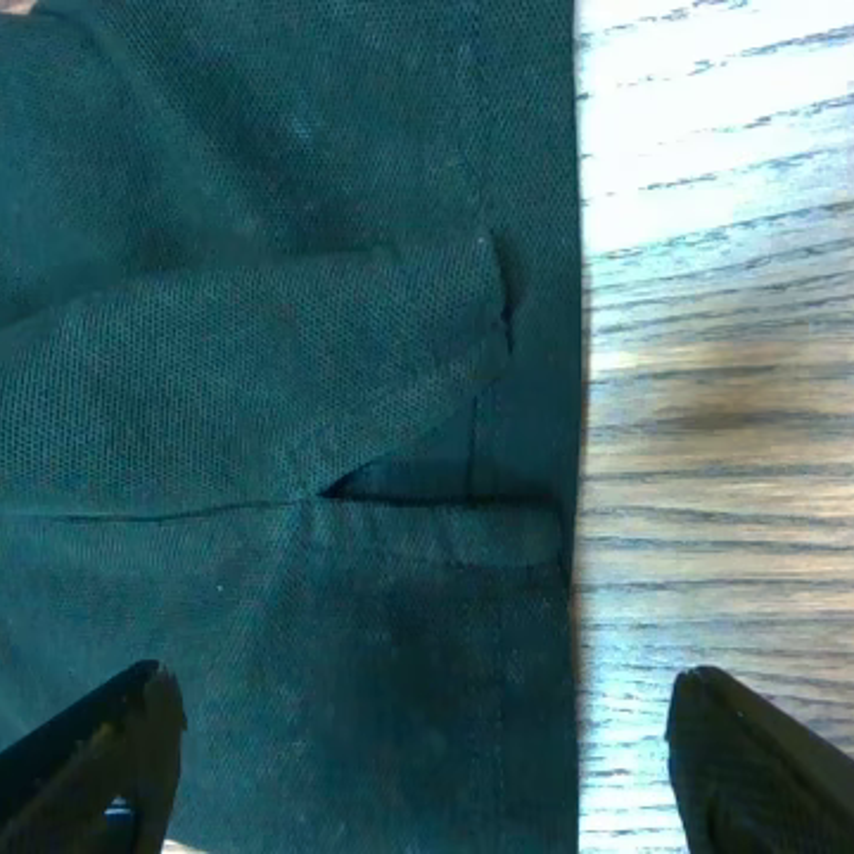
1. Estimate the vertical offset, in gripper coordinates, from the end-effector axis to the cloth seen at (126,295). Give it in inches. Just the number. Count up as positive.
1.2
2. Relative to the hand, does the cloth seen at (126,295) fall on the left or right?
left
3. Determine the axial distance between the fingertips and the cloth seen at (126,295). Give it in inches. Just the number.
3.0
